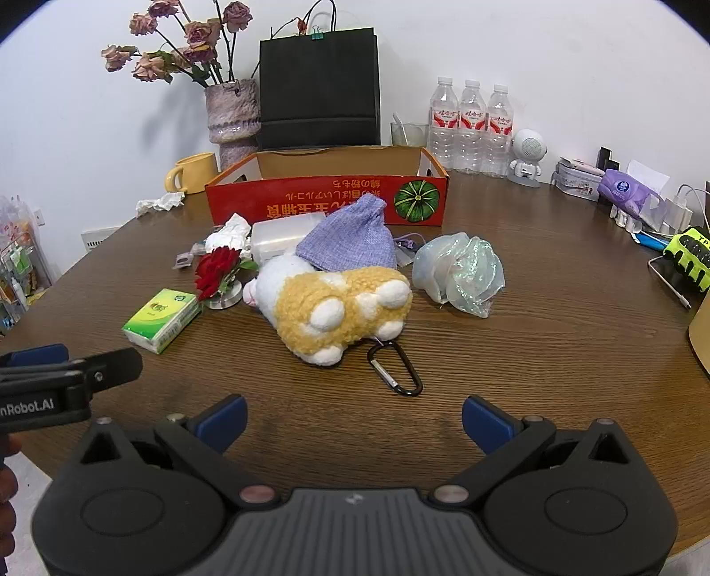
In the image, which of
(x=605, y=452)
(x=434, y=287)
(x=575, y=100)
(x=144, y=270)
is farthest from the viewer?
(x=575, y=100)

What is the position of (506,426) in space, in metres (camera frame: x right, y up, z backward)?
(0.048, -0.034, -0.093)

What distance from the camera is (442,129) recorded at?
610 millimetres

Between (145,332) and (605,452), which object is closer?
(605,452)

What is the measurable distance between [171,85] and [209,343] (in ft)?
2.855

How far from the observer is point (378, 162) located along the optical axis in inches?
22.48

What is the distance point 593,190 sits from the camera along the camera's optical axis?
1.920 ft

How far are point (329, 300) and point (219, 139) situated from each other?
0.645 m

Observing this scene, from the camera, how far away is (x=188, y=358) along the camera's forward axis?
0.808 feet

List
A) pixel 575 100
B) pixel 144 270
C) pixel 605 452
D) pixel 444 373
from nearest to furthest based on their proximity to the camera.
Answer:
pixel 605 452
pixel 444 373
pixel 144 270
pixel 575 100

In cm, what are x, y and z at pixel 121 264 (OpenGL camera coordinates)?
(-34.5, 8.0, -39.1)

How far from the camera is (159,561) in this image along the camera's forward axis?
0.108ft

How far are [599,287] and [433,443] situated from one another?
29.7cm

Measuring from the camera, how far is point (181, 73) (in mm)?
616

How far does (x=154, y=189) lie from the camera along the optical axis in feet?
2.810

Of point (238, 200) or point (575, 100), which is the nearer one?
point (238, 200)

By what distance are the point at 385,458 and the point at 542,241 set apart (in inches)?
15.02

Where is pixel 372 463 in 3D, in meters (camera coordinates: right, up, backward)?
(0.010, -0.084, -0.179)

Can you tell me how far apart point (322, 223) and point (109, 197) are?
3.596 feet

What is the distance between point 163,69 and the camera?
1.481 ft

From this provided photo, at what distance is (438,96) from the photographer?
0.580 meters

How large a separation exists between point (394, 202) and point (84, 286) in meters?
0.453
